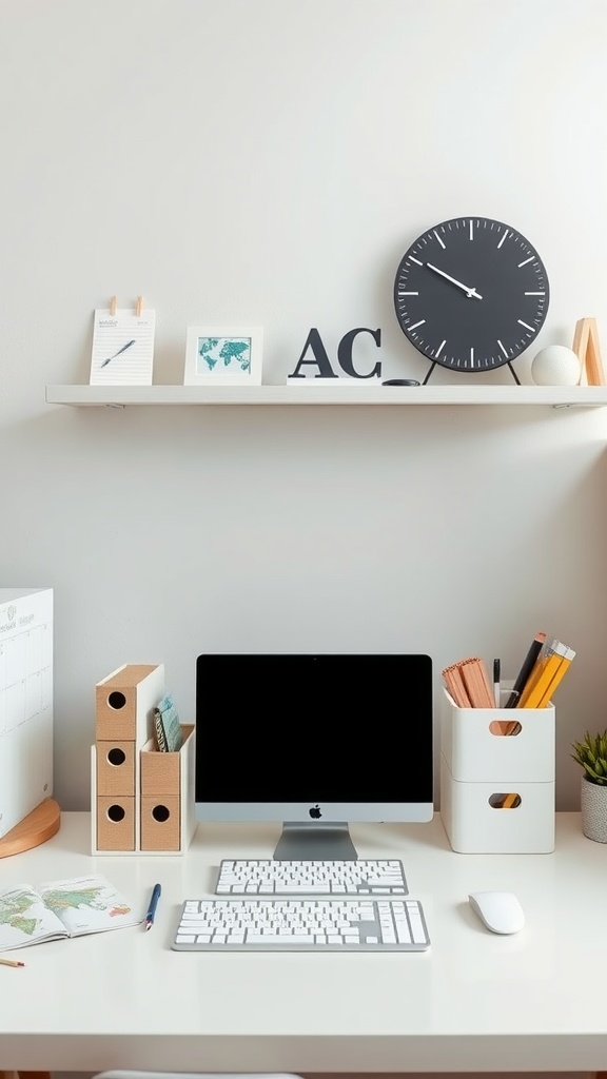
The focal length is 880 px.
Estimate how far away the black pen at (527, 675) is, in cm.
164.4
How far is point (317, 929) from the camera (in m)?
1.258
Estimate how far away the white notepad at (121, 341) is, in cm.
176.0
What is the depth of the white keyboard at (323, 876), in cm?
141.0
